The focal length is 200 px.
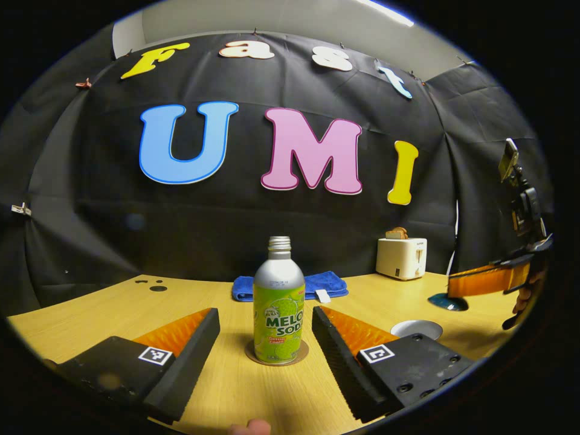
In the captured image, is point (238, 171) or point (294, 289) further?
point (238, 171)

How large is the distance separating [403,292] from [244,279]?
1.617ft

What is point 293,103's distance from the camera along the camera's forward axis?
59.8 cm

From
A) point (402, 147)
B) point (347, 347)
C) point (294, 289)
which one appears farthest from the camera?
point (402, 147)

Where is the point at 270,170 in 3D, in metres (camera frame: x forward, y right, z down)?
(0.588, -0.059, -0.167)

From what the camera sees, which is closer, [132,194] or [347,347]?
[347,347]

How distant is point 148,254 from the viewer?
0.507 meters

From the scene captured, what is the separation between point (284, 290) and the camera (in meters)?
0.187

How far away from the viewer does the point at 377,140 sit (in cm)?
69.5

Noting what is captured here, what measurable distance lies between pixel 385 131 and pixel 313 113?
13.58 inches

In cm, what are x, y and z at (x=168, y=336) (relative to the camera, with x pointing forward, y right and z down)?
(8.0, -7.2, 8.5)

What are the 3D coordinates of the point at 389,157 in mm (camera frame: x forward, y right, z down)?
(711, 430, -286)

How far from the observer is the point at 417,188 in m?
0.761

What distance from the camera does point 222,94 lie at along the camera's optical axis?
0.530 metres

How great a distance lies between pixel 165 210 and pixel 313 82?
2.629 ft

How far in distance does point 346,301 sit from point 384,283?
0.231 metres

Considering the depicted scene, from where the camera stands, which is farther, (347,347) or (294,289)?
(294,289)

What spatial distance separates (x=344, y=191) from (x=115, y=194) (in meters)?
0.808

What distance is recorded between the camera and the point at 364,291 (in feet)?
1.656

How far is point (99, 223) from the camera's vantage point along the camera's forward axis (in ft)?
1.443

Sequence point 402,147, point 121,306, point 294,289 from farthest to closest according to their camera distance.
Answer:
point 402,147 → point 121,306 → point 294,289

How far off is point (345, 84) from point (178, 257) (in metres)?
1.050

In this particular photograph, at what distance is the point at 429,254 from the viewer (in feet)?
2.662
